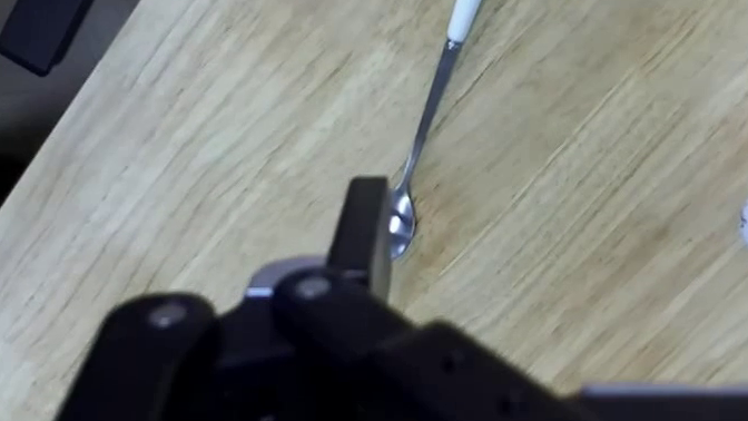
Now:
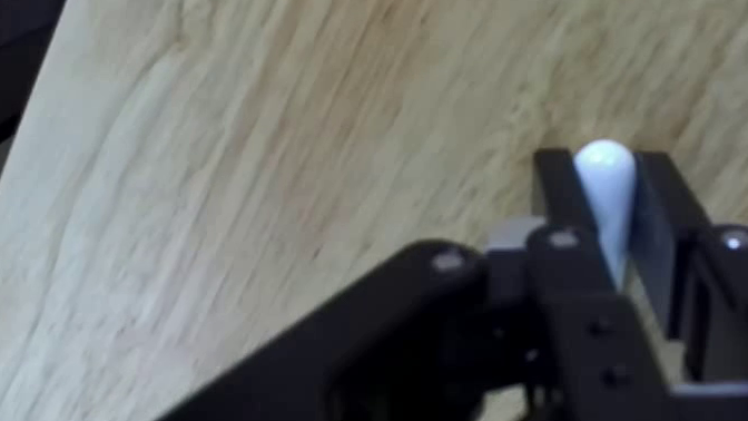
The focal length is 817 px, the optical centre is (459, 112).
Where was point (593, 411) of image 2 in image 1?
on the gripper
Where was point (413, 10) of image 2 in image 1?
out of view
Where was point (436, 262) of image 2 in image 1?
on the gripper
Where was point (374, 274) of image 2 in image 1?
on the gripper
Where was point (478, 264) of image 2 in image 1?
on the gripper
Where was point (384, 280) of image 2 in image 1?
on the gripper
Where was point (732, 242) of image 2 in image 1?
on the gripper
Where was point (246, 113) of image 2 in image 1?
out of view
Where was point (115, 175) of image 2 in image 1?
out of view
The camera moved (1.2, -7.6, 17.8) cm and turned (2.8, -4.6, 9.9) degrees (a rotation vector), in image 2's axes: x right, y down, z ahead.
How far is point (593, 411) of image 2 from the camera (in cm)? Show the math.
Match in image 1: it moves with the camera, so can't triangulate
Depth by eye ≈ 8.3 cm
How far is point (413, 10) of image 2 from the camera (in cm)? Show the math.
Match in image 1: out of view, so can't triangulate
Depth by eye ≈ 16.2 cm
